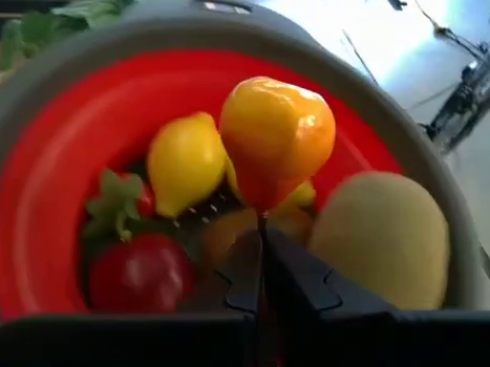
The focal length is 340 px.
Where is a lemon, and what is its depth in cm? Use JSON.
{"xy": [186, 155], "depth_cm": 17.9}
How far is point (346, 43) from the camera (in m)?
2.086
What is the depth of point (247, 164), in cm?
9.5
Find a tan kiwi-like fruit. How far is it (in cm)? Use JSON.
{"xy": [379, 237], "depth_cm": 12.9}
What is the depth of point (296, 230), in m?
0.161
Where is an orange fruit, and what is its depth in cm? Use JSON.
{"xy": [276, 117], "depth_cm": 8.8}
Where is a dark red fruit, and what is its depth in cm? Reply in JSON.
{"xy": [141, 276], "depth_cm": 13.9}
